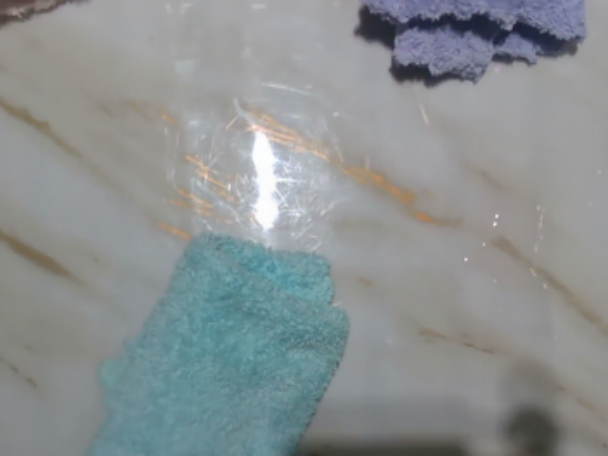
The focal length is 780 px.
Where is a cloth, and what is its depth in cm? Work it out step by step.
Position in the image: (215, 382)
Edge pixels: (125, 352), (304, 431)
Size in the image = √((304 - 125)² + (431 - 352)²) = 196 px
Physical size ≈ 10.0 cm
Distance = focal length · physical size / size in the image = 780 · 10.0 / 196 = 39.8 cm
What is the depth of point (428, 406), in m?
0.43
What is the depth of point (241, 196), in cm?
42.7
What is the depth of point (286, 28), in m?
0.42
